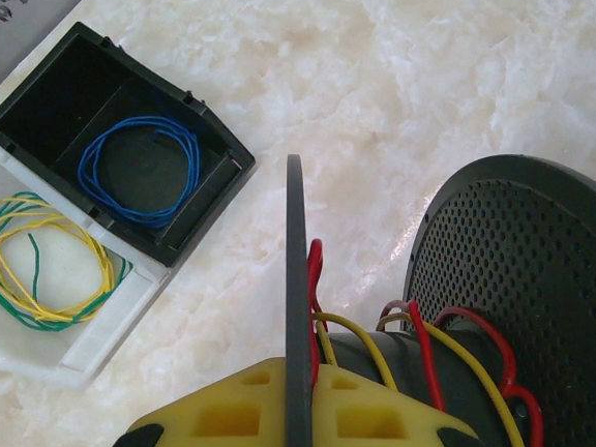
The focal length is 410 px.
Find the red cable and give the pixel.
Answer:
(425, 359)

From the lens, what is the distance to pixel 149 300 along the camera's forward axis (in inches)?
13.42

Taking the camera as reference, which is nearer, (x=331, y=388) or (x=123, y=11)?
(x=331, y=388)

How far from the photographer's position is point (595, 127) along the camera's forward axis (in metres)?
0.386

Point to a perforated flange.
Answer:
(537, 254)

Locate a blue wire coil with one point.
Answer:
(139, 166)

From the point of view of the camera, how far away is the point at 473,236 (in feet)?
0.491

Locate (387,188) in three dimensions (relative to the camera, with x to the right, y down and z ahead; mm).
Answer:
(83, -32, 380)

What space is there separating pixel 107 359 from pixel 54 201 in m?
0.147

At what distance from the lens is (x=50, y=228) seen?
1.238 feet

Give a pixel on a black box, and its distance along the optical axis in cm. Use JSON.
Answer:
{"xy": [57, 97], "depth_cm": 35.6}

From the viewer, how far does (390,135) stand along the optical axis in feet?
1.286

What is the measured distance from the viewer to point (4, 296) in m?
0.338

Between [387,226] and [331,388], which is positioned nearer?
[331,388]

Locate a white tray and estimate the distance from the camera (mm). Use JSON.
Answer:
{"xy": [77, 347], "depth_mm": 315}

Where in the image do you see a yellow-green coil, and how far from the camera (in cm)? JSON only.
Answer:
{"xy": [41, 259], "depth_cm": 37.1}

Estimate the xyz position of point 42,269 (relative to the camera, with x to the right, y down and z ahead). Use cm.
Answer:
(-23.4, 4.2, 36.9)

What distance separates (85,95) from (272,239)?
0.725ft

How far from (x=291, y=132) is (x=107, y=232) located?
0.190 metres

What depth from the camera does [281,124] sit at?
399 mm

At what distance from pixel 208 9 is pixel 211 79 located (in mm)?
81

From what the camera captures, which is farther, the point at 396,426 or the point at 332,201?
the point at 332,201

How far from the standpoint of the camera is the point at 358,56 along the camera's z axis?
412 millimetres
